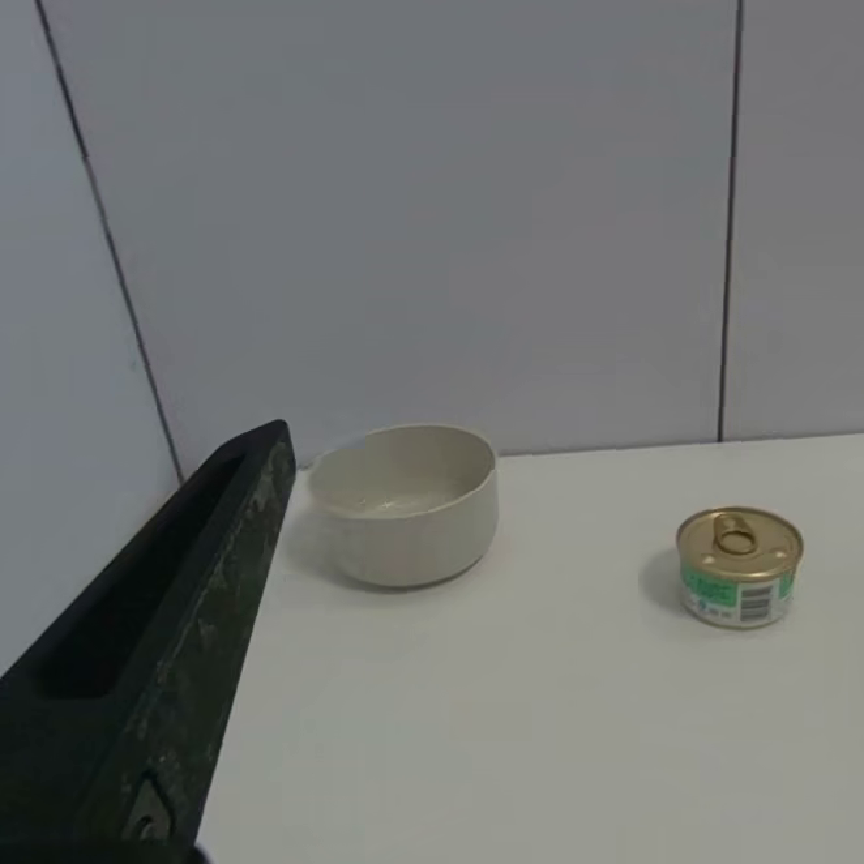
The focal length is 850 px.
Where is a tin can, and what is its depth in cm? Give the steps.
Pixel: (740, 565)
Endpoints: (680, 568), (798, 568)
Apparent span = 798 − 680 = 118 px
Actual span ≈ 5.9 cm
Distance = focal length × actual span / apparent span = 850 × 5.9 / 118 = 42.5 cm
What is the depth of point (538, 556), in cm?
51.4
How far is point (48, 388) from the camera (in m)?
0.466
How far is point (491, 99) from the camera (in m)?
0.506
